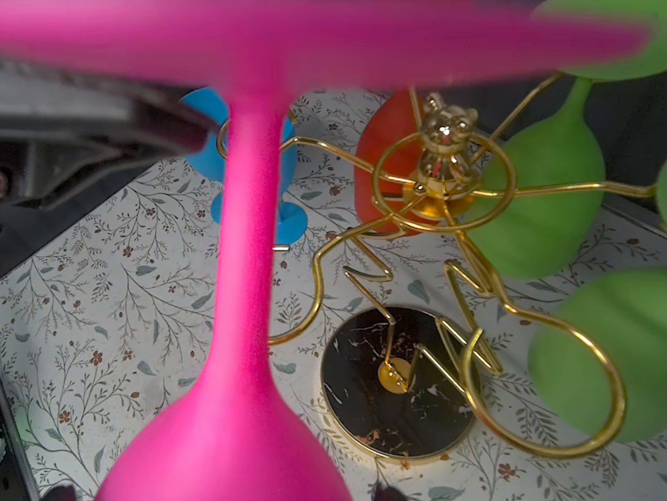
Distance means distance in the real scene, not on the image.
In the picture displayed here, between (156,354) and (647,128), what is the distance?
0.602 metres

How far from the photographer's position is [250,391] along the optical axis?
2.72 inches

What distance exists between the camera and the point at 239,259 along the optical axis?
6.6 centimetres

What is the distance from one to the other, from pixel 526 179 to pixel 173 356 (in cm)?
40.7

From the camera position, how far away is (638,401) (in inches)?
10.97

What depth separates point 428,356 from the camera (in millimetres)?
474

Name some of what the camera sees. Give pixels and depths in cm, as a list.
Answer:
- gold rack (438, 182): 23.3 cm

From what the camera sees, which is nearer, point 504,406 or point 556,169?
point 556,169

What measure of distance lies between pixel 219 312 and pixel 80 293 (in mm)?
610

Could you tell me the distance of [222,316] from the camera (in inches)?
2.66

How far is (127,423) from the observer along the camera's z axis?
18.03 inches

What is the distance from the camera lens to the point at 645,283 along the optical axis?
0.866ft

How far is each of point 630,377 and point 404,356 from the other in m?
0.224

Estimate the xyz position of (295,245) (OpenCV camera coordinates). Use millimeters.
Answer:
(-58, -6, 588)

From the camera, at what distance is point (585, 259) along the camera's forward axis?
554mm

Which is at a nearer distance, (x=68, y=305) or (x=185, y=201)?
(x=68, y=305)

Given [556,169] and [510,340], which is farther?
[510,340]

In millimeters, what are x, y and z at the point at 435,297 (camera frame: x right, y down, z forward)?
(109, 52, 535)
